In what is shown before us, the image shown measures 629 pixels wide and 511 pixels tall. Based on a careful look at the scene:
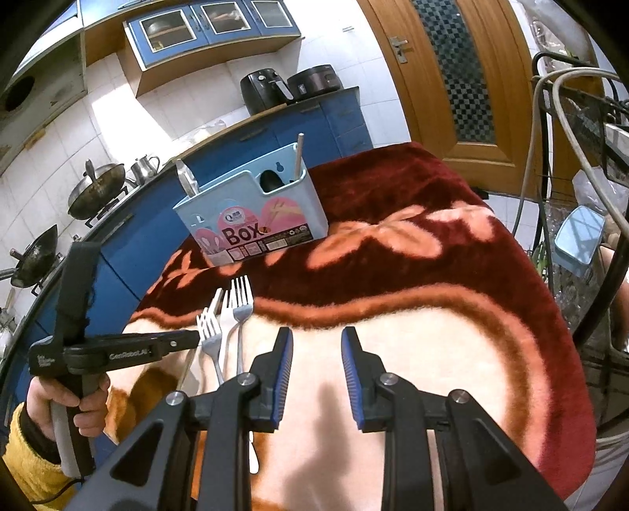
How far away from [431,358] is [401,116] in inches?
60.76

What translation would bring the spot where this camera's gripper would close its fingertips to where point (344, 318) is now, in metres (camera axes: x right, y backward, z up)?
(0.022, -0.054, 0.001)

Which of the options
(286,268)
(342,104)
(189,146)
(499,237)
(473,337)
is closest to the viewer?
(473,337)

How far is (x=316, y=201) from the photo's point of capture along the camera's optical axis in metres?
0.30

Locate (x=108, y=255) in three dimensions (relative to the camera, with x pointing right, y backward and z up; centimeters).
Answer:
(-67.4, -56.9, 5.7)

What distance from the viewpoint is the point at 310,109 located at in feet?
3.37

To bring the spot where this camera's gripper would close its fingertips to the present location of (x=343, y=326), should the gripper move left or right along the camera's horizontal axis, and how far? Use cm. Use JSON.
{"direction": "right", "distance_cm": 2.0}

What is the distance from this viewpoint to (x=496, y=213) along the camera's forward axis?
3.357 feet

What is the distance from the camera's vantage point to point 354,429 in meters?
0.12

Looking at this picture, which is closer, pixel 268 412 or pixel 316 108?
pixel 268 412

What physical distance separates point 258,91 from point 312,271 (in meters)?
1.26

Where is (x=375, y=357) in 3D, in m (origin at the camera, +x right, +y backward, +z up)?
(0.025, -0.094, -0.035)

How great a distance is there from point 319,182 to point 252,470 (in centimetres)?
45.3

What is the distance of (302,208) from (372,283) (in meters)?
0.13

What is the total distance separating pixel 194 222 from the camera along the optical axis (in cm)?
29.8

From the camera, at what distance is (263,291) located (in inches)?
9.83

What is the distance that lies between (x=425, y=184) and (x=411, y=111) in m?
1.26

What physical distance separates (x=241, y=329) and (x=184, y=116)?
1393 millimetres

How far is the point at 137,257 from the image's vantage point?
65.0 cm

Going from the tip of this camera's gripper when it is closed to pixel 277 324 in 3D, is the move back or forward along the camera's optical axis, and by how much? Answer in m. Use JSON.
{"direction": "forward", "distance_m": 0.078}

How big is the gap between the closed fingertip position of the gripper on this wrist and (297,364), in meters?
0.05

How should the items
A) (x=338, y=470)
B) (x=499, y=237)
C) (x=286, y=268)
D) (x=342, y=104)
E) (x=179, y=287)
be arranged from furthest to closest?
(x=342, y=104) > (x=179, y=287) > (x=286, y=268) > (x=499, y=237) > (x=338, y=470)

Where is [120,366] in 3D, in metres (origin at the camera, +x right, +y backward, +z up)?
(-0.137, -0.119, -0.066)

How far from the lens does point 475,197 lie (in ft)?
0.80

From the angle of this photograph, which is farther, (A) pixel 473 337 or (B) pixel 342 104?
(B) pixel 342 104

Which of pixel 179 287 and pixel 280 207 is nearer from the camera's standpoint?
pixel 280 207

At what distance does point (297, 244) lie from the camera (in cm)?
30.3
